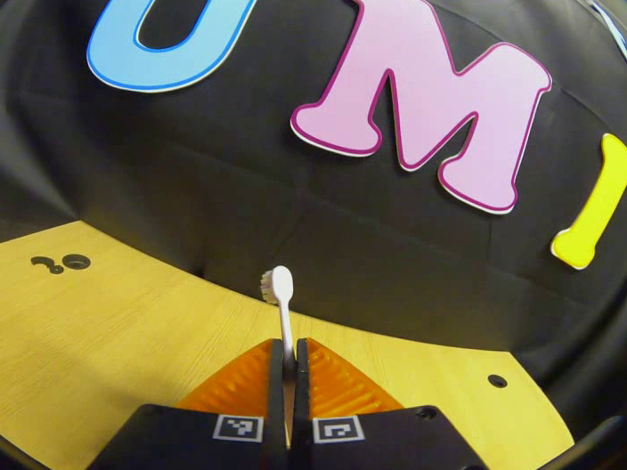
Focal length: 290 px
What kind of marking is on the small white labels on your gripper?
Black-and-white square tag patterns
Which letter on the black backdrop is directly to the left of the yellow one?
The pink M
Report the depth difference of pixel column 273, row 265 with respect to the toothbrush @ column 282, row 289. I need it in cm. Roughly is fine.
28
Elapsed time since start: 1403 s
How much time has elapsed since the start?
1403 seconds
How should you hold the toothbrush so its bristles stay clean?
Grip it by the handle and keep the bristles from touching anything.
